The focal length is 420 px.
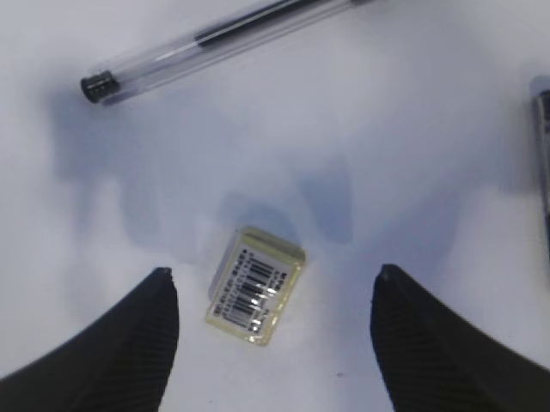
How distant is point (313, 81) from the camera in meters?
0.131

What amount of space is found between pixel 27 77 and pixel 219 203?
7.4 cm

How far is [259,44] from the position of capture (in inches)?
5.11

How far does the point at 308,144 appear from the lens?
0.442ft

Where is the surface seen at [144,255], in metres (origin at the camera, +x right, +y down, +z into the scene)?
(-0.046, 0.023, 0.147)

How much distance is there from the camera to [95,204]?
144mm

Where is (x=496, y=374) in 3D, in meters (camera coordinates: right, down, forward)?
(0.035, 0.030, 0.068)

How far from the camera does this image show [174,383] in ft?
0.513

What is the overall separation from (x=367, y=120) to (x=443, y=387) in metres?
0.080

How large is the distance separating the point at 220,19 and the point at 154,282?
8.0 cm

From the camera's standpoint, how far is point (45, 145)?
0.464ft

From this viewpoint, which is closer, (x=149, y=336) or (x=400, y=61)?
(x=149, y=336)

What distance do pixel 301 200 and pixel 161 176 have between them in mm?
47

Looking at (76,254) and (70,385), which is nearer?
(70,385)

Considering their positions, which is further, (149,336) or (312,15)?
(312,15)

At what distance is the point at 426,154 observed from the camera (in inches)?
5.23

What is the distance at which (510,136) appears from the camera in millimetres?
130

